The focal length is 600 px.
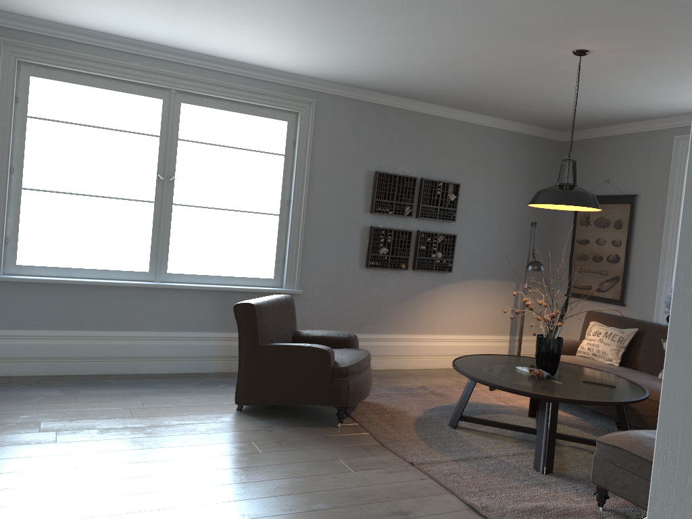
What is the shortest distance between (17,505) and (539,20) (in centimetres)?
379

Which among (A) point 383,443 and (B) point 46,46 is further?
(B) point 46,46

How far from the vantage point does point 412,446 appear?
153 inches

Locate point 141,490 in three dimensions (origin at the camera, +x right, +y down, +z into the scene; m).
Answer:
(-1.00, 1.15, 2.93)

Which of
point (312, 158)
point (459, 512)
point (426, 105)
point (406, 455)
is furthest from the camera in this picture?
point (426, 105)

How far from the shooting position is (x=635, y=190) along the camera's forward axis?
6084 mm

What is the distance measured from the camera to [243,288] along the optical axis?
5.39 meters

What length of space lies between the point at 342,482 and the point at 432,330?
331cm

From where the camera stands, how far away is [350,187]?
5849mm

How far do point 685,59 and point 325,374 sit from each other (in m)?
3.26

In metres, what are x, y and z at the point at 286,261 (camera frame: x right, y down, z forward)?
(-0.55, 0.06, 5.61)

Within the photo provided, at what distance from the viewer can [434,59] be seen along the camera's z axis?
4.59 m

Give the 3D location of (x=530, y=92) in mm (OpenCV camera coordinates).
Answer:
(1631, -1442, 5288)

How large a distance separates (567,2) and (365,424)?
297 centimetres

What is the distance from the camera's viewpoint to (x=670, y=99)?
16.8ft

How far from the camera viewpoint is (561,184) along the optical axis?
4107mm

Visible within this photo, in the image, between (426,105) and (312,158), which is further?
(426,105)

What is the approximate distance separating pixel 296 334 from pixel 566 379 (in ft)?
6.77

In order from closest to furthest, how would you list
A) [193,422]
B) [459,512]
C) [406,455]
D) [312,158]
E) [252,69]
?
1. [459,512]
2. [406,455]
3. [193,422]
4. [252,69]
5. [312,158]

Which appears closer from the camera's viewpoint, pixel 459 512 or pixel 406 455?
pixel 459 512

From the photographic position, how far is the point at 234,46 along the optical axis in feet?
15.6

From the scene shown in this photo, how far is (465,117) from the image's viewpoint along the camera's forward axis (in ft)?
20.8

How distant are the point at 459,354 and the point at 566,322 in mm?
1329
